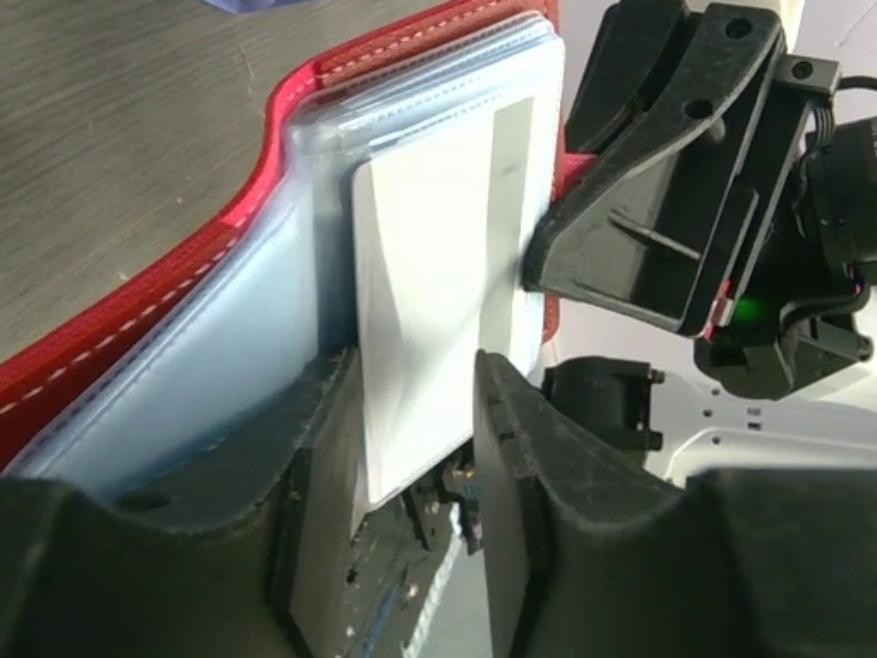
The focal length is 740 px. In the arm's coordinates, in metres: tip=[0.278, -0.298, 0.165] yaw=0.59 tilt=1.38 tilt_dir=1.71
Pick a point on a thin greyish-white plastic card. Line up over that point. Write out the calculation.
Thin greyish-white plastic card: at (437, 266)
Where the gripper would land: (410, 356)
Gap right in the picture ≈ -0.006 m (measured parallel to the ground, though from here the point appears right of the landing spot)
Gap up in the picture ≈ 0.017 m
Picture right, in the arm's axes = (cos(yaw), sin(yaw)) = (cos(0.59), sin(0.59)) = (0.831, 0.556)
Picture up, in the arm's axes = (-sin(yaw), cos(yaw)) = (-0.556, 0.831)
Move = gap right × picture right + gap up × picture up = -0.006 × (0.831, 0.556) + 0.017 × (-0.556, 0.831) = (-0.014, 0.011) m
Goal = tip + move = (0.278, -0.298) + (-0.014, 0.011) = (0.264, -0.287) m
Length of the move = √((-0.014)² + 0.011²) = 0.018 m
Lined up already (within 0.02 m)? 0.018 < 0.02, so yes
